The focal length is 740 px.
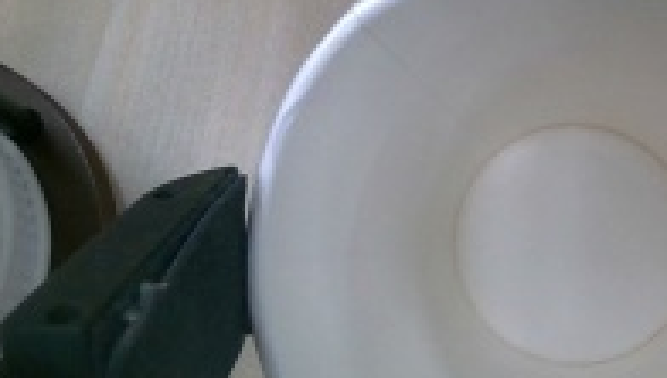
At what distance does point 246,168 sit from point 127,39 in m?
0.048

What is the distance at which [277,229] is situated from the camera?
0.303 feet

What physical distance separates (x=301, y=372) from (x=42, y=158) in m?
0.116

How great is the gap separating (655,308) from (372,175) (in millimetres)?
44

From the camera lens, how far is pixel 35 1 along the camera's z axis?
20.7cm

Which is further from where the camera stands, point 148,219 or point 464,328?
point 464,328

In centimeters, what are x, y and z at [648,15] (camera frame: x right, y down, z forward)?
(3.7, -2.1, 8.2)

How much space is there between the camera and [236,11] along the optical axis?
203 mm

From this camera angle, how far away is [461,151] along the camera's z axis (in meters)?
0.102

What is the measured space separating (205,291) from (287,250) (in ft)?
0.046

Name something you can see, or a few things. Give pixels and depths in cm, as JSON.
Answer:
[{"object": "paper cup", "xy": [566, 246], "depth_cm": 10.3}]

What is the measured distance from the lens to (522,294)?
105 millimetres

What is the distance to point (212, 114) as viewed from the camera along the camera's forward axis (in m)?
0.196

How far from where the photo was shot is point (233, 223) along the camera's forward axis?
8.9 cm

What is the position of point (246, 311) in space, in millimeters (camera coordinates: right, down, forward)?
(-10, 15, 93)

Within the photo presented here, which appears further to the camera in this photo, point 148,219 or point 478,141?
point 478,141

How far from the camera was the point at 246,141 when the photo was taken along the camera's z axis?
0.194 meters
